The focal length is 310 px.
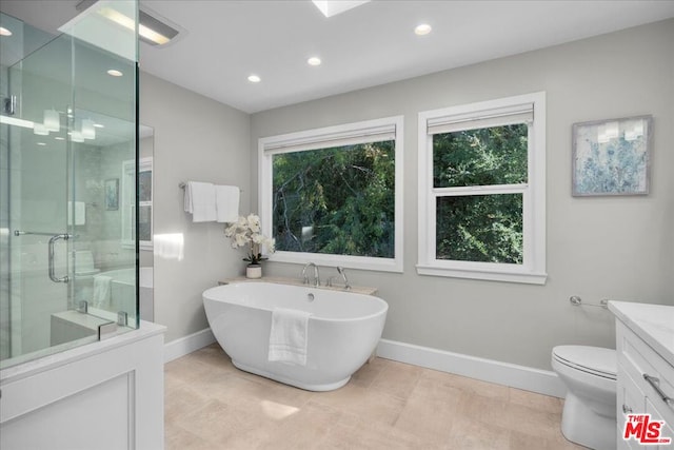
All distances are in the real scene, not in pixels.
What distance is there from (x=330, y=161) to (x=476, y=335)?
2.17 meters

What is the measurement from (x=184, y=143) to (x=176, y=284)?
1351mm

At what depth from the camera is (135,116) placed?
1.23 m

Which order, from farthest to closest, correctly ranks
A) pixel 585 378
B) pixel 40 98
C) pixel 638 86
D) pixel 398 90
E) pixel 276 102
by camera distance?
pixel 276 102 → pixel 398 90 → pixel 638 86 → pixel 585 378 → pixel 40 98

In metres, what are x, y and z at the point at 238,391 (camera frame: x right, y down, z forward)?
(-0.74, 1.25, 2.35)

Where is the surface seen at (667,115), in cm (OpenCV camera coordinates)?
(208, -69, 197)

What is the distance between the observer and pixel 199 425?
1.97m

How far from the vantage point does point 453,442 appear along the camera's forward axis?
1.83 metres

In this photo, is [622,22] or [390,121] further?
[390,121]

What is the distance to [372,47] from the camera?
230 cm

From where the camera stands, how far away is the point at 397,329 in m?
2.87

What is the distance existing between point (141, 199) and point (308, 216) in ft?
5.26

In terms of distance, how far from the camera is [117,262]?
1229mm

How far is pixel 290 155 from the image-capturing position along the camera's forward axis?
3652 mm

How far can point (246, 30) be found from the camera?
2100mm

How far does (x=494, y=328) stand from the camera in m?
2.49

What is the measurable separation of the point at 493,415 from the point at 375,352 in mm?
1081

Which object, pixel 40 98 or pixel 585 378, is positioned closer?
pixel 40 98

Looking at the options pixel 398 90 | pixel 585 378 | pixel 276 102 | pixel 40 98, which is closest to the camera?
pixel 40 98

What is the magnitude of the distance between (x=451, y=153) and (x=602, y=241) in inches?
49.6

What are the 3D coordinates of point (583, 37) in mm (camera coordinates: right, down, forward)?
(1709, -1297, 2168)

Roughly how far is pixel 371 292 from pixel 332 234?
81cm
